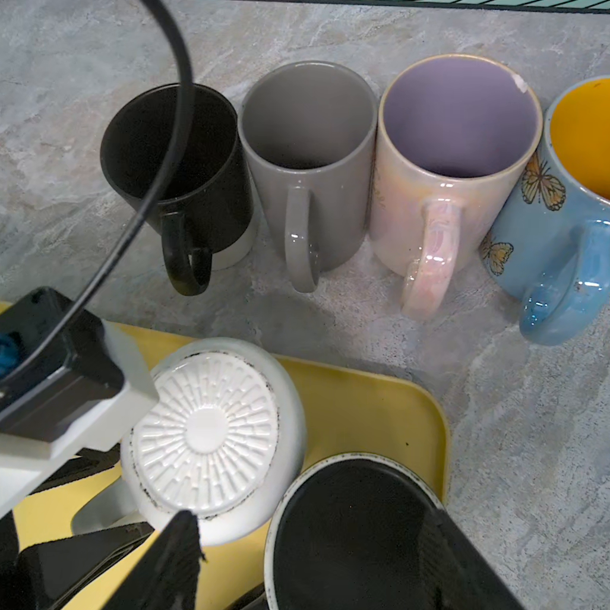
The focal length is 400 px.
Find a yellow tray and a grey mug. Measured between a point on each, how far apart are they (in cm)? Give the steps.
Yellow tray: pixel (368, 414), depth ≈ 27.3 cm
Grey mug: pixel (309, 117), depth ≈ 27.0 cm
Offset in the image plane ≈ 19.2 cm
Depth offset = 27.3 - 27.0 = 0.3 cm
Straight-line distance = √(offset in the image plane² + depth offset²) = √(19.2² + 0.3²) = 19.2 cm
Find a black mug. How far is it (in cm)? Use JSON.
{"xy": [202, 218], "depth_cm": 25.4}
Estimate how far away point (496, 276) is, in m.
0.291
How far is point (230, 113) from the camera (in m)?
0.256
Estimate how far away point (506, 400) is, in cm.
27.2
